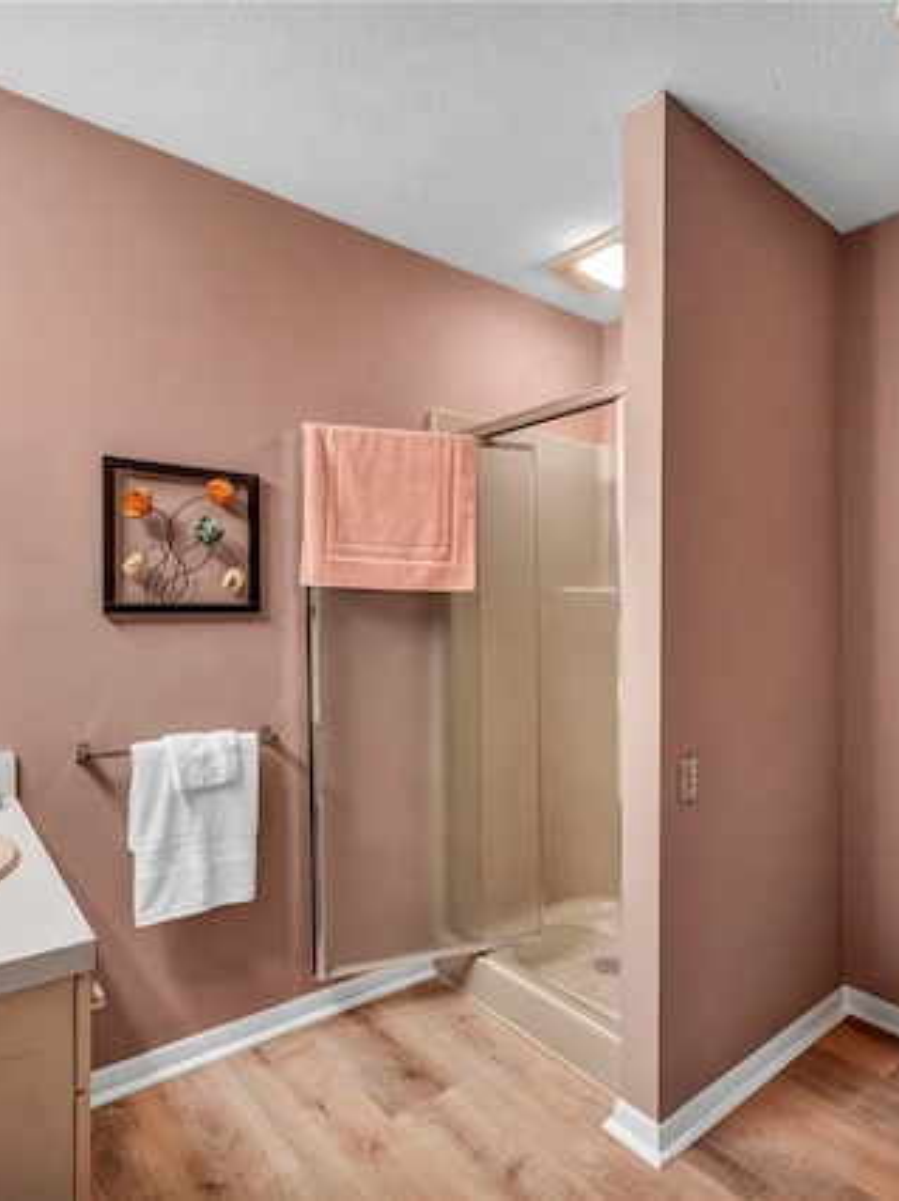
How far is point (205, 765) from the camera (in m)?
1.972
